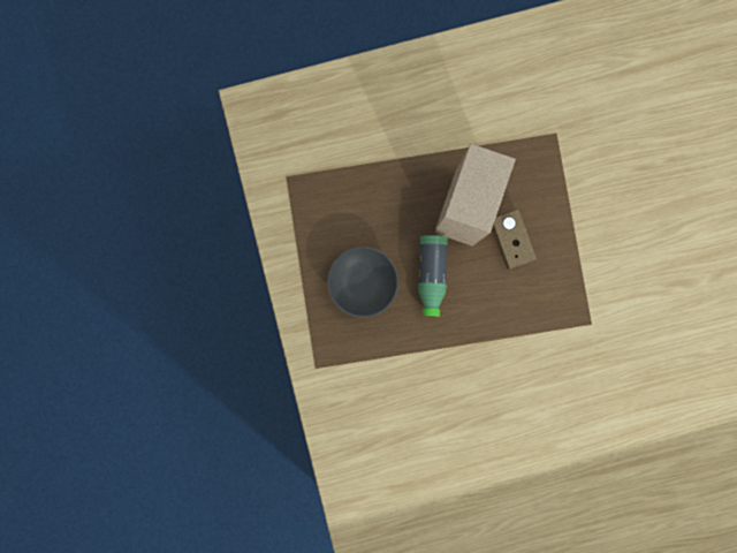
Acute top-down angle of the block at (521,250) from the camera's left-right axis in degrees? Approx. 71°
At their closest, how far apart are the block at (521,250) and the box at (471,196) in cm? Approx. 1.6 cm
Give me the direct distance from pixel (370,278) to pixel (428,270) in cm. Approx. 12.0 cm
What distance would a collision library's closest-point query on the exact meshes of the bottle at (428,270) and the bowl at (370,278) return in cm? Approx. 3.9 cm
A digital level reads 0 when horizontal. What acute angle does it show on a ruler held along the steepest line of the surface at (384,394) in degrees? Approx. 0°
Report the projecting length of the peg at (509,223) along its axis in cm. Approx. 0.6 cm
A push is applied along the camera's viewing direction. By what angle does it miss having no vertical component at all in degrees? Approx. 86°
